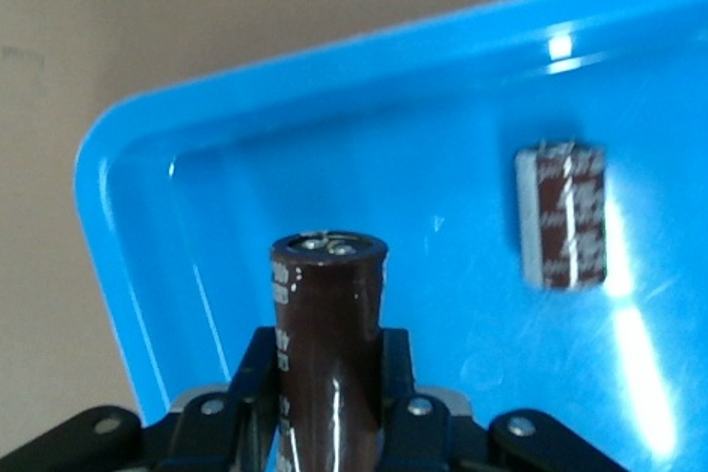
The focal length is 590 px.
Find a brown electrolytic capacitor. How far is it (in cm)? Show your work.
Location: (326, 272)
Edges: (280, 367), (379, 367)
Apparent size = 379 − 280 = 99 px
Physical size ≈ 2.4 cm
Depth = focal length × physical size ÷ apparent size = 590 × 2.4 ÷ 99 = 14.3 cm
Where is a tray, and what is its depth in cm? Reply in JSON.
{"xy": [696, 64], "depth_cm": 20.1}
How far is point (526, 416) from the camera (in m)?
0.111
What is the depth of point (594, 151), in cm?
18.5
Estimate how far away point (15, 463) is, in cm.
9.9
